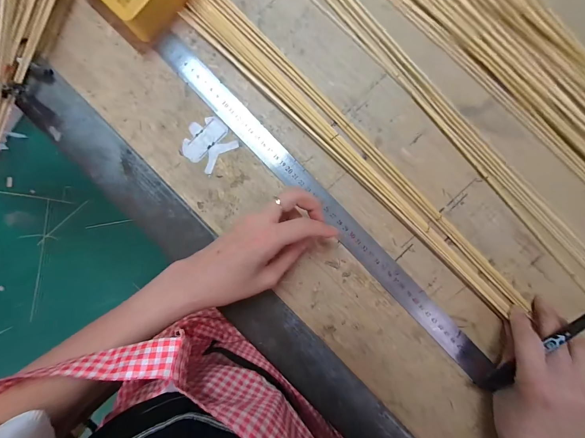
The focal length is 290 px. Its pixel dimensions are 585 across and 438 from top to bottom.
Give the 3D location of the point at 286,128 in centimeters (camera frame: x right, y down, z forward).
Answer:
(-0.7, -10.0, 31.4)

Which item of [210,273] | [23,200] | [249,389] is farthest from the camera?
[23,200]

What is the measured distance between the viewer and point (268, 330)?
0.321 metres

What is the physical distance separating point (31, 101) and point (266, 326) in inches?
14.36

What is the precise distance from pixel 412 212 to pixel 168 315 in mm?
264

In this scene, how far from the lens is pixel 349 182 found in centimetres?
31.5

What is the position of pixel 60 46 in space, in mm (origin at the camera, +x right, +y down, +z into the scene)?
(-261, -195, 319)

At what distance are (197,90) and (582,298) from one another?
476 mm

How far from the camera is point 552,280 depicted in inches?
12.39

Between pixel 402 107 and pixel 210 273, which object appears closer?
pixel 210 273

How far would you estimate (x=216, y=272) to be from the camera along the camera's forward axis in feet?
0.802

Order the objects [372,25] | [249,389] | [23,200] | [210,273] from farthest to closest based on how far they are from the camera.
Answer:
1. [23,200]
2. [372,25]
3. [249,389]
4. [210,273]

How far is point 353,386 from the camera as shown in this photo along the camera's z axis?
32.0 centimetres

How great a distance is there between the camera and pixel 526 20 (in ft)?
0.925

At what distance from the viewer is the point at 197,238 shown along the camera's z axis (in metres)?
0.322

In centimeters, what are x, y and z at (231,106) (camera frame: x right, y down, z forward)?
(-6.7, -12.4, 31.5)

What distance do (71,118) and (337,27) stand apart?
1.014ft

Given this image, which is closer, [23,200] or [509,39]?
[509,39]

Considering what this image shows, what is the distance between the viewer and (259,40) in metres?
0.309

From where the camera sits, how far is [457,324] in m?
0.319

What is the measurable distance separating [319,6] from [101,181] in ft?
1.004

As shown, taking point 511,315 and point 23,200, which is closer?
point 511,315

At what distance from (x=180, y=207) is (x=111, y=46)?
191mm
